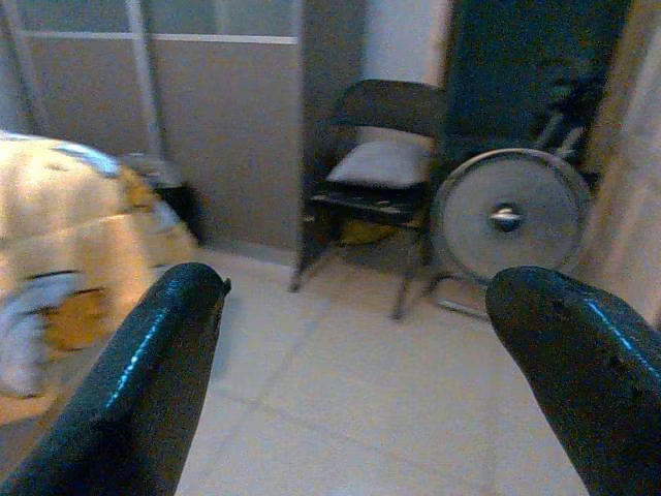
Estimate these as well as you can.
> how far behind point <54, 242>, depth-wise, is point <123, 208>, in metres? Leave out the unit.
0.119
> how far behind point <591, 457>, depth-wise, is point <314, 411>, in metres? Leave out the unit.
0.894
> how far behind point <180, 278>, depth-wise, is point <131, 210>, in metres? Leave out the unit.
0.739
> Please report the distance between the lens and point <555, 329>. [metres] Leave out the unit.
0.077
